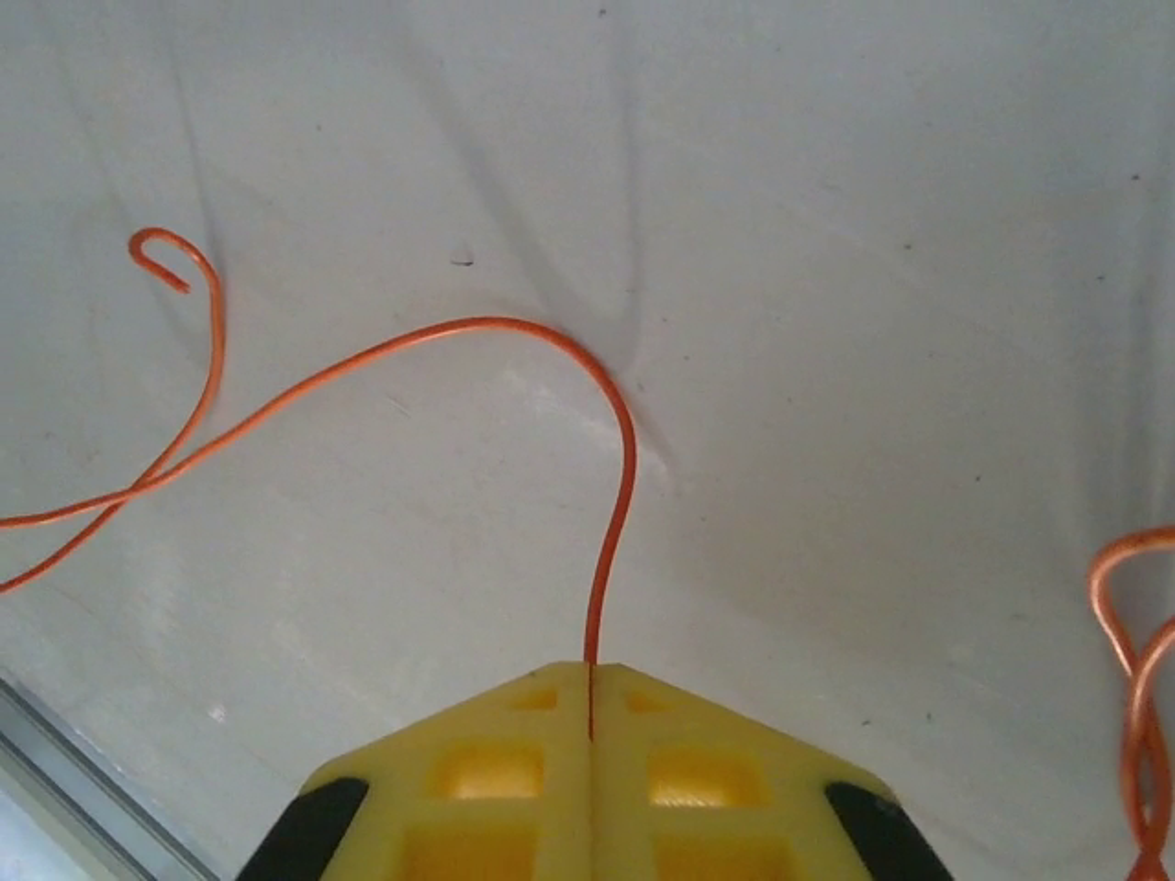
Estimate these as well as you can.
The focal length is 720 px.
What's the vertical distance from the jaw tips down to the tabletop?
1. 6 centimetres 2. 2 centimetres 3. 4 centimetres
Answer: 2
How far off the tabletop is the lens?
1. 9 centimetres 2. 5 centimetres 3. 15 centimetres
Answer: 1
